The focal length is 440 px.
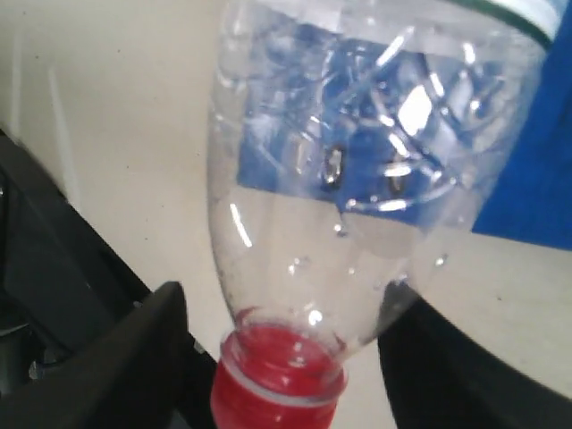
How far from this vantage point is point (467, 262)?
14.0cm

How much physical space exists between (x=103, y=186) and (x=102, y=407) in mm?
257

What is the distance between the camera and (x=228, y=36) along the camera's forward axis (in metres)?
0.204

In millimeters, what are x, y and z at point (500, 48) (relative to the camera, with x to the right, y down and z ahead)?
(63, -43, 129)

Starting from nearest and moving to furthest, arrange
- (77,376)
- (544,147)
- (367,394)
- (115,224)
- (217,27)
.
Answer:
1. (77,376)
2. (544,147)
3. (367,394)
4. (217,27)
5. (115,224)

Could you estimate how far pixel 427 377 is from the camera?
88mm

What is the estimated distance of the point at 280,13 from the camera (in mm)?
183

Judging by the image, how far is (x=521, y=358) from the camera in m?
0.132

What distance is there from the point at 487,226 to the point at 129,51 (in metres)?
0.231

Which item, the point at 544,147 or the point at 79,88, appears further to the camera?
the point at 79,88

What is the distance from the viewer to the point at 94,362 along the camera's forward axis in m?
0.077

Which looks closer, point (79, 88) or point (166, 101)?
point (166, 101)

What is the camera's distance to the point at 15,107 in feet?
1.330

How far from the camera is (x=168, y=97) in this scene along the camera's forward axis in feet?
0.796

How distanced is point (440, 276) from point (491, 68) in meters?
0.067

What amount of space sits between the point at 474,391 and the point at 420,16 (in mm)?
118

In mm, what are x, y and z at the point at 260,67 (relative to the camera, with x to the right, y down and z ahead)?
(-10, -56, 191)

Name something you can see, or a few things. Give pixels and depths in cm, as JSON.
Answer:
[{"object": "binder", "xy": [526, 179], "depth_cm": 10.2}]
